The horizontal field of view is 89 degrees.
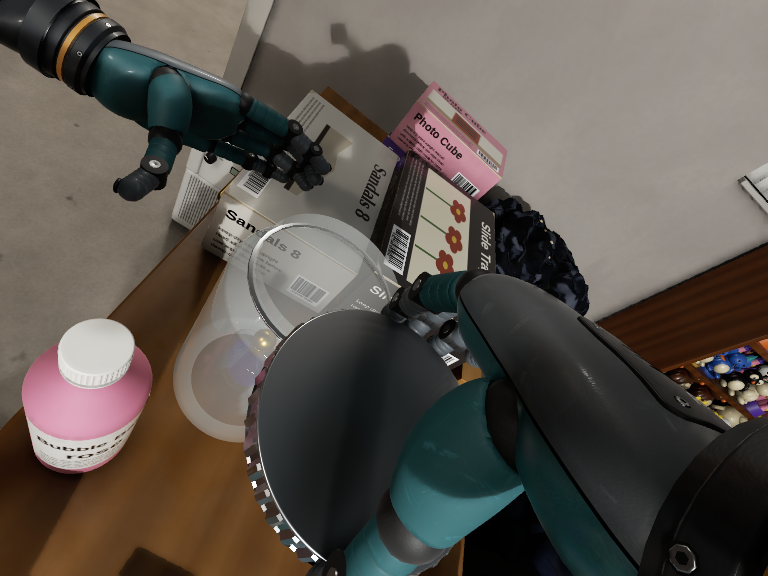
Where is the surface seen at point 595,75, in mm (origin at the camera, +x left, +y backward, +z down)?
(-551, -1011, -554)

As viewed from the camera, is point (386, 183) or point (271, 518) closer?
point (271, 518)

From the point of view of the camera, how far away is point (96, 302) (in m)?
1.052

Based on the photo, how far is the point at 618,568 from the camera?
0.203ft

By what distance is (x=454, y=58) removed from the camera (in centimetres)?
105.6

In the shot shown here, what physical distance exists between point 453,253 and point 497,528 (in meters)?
1.099

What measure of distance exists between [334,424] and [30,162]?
57.63 inches

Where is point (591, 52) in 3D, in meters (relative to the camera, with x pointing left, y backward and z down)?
(-0.524, -0.979, -0.594)

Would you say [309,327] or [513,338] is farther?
[309,327]

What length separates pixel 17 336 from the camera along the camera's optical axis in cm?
92.1

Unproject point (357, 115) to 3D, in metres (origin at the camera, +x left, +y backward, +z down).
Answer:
(0.058, -0.853, -0.379)

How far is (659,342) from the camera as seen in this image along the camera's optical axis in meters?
1.318

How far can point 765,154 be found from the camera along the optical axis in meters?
1.051

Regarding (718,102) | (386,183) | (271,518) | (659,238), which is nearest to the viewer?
(271,518)

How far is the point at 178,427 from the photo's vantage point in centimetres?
36.9

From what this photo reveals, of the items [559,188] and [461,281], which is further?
[559,188]

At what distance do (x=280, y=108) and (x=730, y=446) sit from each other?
1.407 meters

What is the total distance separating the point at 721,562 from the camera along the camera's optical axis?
48 millimetres

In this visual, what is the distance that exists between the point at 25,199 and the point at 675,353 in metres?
1.997

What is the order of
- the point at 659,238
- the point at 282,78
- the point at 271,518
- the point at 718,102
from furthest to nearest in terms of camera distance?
the point at 659,238
the point at 282,78
the point at 718,102
the point at 271,518

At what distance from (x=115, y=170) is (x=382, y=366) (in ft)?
4.775

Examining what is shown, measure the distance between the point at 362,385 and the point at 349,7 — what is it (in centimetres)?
115.8

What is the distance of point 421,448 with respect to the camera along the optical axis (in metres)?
0.100
